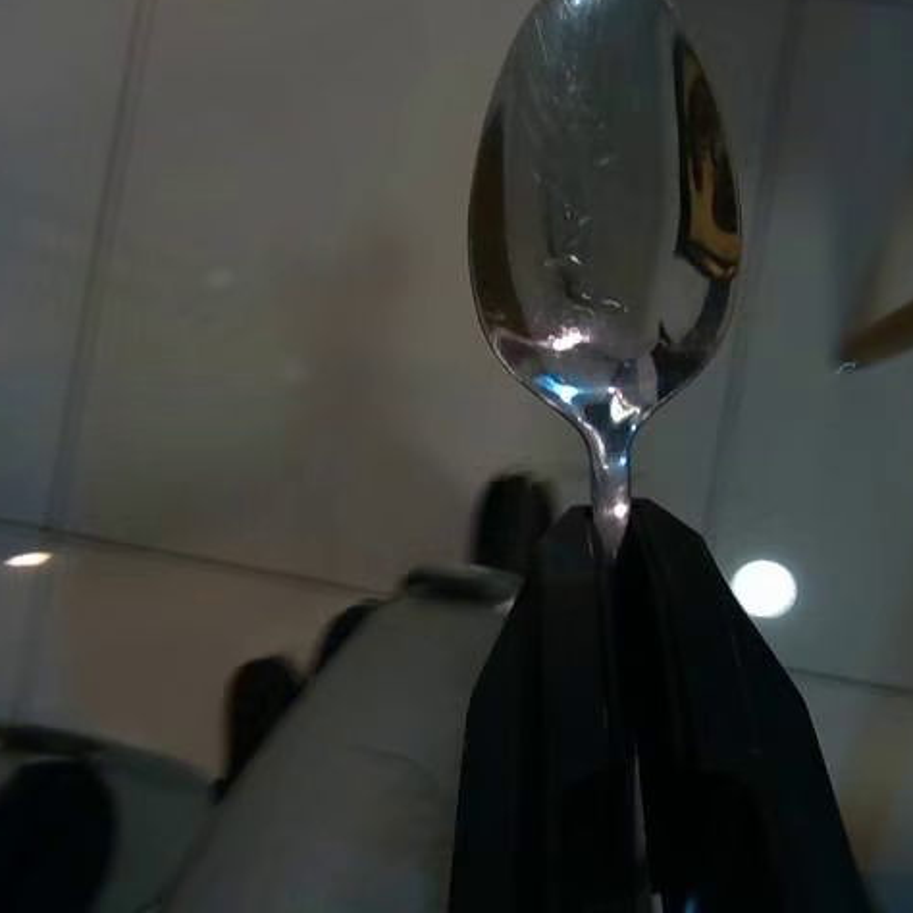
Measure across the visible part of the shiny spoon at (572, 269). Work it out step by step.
True span ~ 4.2 cm
Endpoints: (470, 269), (736, 269)
Span in the image = 736 - 470 = 266 px
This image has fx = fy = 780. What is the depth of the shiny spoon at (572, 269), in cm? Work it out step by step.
Depth = focal length * true span / span in the image = 780 * 4.2 / 266 = 12.3 cm
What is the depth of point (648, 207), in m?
0.118
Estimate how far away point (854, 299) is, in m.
0.647
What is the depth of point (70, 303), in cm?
73.1
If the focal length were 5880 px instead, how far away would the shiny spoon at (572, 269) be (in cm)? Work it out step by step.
Depth = focal length * true span / span in the image = 5880 * 4.2 / 266 = 92.8 cm
